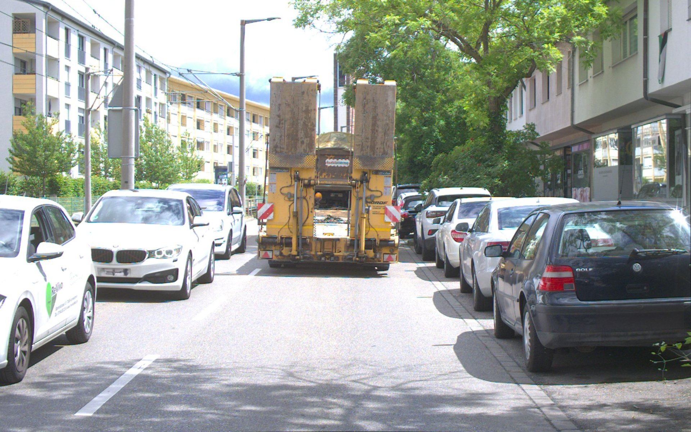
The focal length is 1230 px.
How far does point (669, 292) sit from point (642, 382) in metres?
0.80

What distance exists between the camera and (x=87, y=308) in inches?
456

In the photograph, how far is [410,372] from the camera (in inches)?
425

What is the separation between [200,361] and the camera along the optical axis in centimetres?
1120

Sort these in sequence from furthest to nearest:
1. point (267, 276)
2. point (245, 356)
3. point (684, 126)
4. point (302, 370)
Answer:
point (684, 126), point (267, 276), point (245, 356), point (302, 370)

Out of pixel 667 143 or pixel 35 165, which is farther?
pixel 35 165

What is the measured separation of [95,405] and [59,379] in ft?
4.44

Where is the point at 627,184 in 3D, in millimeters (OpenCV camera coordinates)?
(8390, -792, 36417)

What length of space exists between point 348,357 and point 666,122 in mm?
21788

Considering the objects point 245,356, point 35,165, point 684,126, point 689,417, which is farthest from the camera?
point 35,165

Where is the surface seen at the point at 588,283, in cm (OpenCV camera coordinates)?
(199, 57, 997)

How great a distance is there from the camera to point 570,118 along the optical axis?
43439 mm

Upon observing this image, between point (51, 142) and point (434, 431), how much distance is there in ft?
220

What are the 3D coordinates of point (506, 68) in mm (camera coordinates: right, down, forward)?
(4535, -3937, 34293)

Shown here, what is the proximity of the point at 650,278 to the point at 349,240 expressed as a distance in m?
12.0

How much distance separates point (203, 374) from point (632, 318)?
3590 mm

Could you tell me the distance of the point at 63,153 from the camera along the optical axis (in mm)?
72935

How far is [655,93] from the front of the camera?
30.5 m

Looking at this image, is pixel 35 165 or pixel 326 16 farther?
pixel 35 165

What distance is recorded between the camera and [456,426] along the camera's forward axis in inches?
329

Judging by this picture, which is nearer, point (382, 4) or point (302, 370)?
point (302, 370)

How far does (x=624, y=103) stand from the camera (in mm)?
33964

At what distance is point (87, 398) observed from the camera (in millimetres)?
9229
